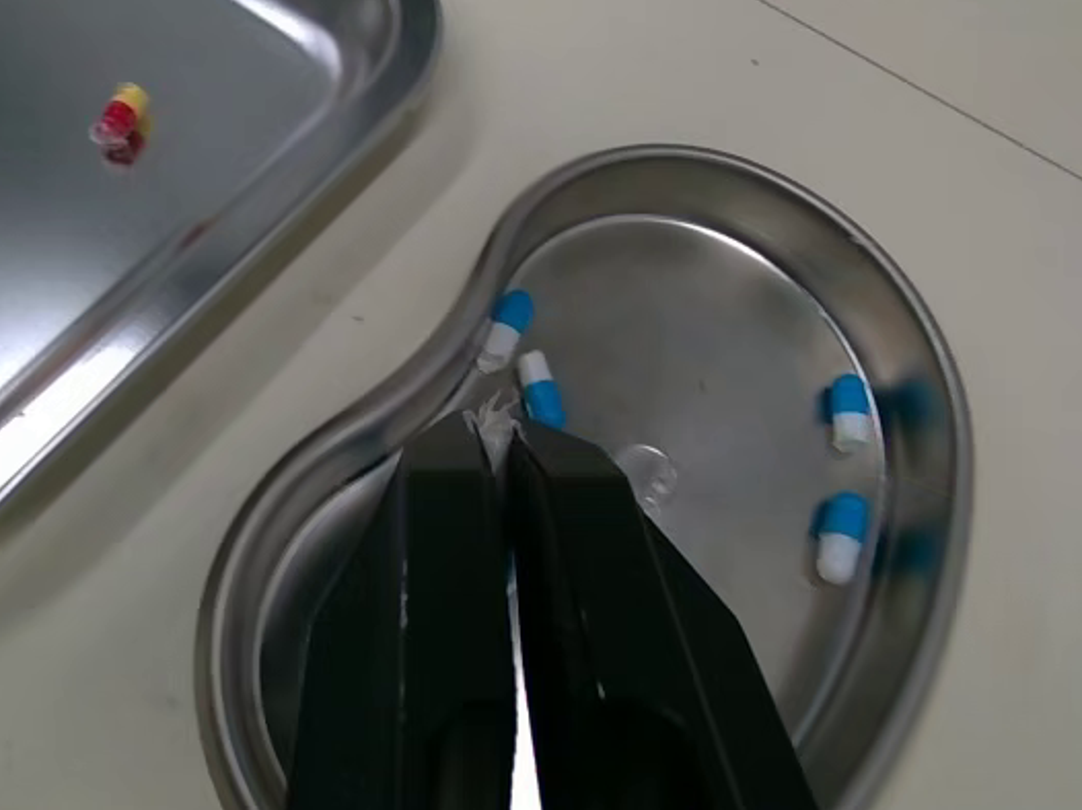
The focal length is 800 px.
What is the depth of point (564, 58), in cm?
23.6
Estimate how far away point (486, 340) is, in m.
0.177
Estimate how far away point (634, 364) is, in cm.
19.1
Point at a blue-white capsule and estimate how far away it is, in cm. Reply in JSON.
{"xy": [515, 311], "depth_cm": 18.4}
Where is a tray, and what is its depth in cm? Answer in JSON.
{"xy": [3, 270], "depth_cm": 19.0}
